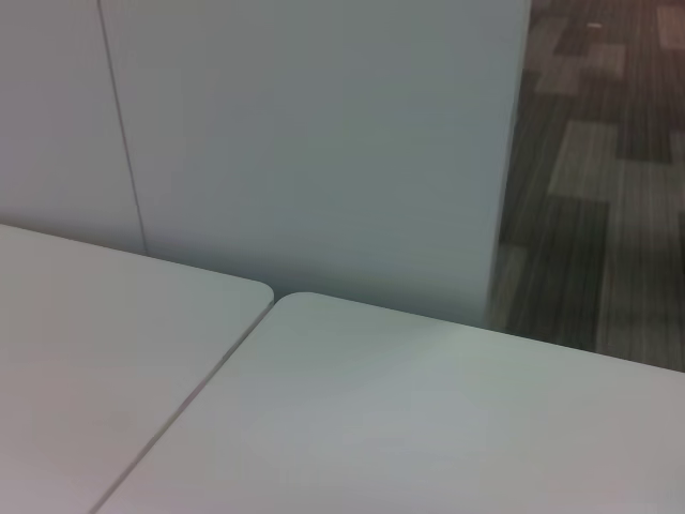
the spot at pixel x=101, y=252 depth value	741 millimetres
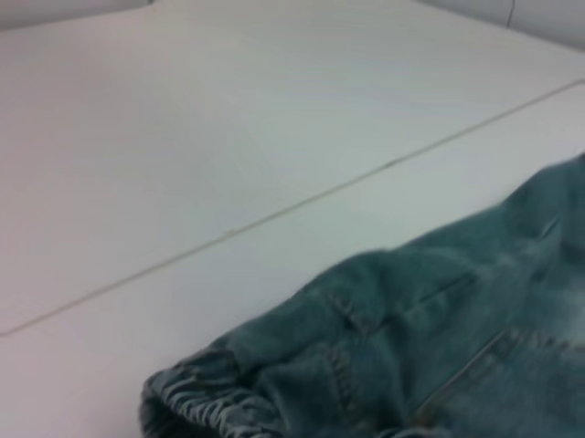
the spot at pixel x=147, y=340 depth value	324 millimetres
